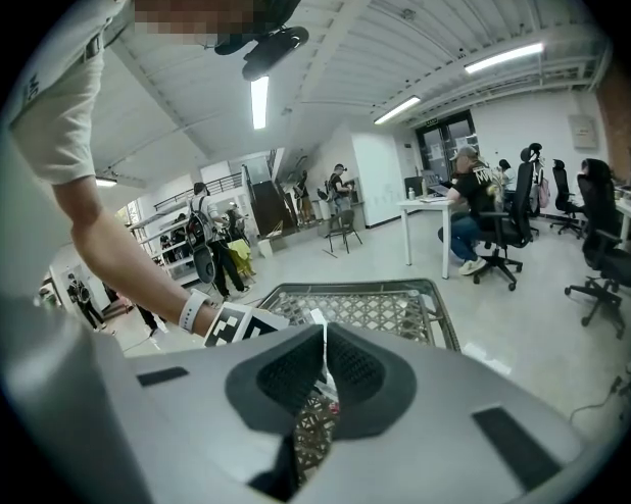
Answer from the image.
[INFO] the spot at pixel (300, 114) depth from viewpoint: 230 cm.
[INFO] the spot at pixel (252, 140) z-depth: 311 cm.
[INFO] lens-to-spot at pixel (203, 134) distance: 212 cm.
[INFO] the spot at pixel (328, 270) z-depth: 217 cm.
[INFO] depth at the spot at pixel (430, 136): 321 cm.
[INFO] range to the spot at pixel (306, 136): 362 cm.
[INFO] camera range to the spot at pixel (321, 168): 472 cm.
